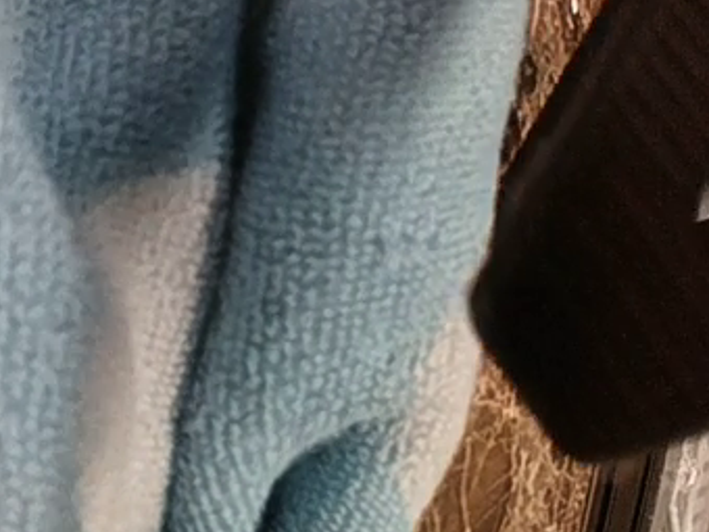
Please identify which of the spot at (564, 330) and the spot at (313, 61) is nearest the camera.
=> The spot at (564, 330).
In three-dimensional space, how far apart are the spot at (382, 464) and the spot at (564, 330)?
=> 0.040 m.
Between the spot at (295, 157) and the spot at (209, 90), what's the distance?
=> 0.013 m.
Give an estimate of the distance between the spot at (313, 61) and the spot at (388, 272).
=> 0.025 m.
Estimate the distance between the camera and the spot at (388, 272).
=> 0.080 m.
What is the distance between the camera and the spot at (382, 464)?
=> 0.081 m.
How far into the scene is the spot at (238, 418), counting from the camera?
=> 0.078 m.
